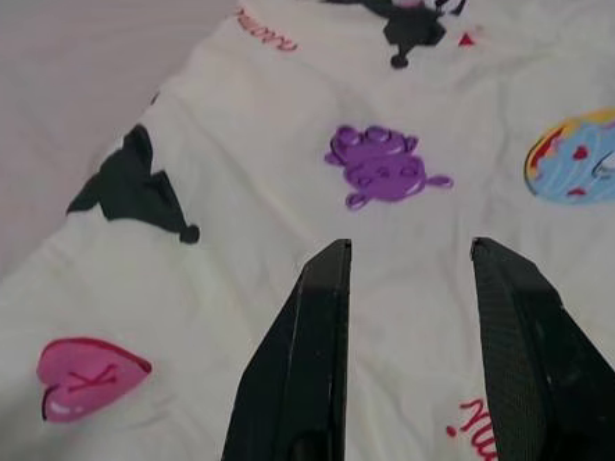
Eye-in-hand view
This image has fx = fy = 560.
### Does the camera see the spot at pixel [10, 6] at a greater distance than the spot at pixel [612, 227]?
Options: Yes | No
Yes

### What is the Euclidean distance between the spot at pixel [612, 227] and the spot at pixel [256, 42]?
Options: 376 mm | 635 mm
376 mm

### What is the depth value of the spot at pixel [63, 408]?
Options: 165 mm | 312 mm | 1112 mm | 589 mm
312 mm

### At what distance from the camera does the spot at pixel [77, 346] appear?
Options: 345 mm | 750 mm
345 mm

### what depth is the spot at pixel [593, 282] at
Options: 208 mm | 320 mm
320 mm

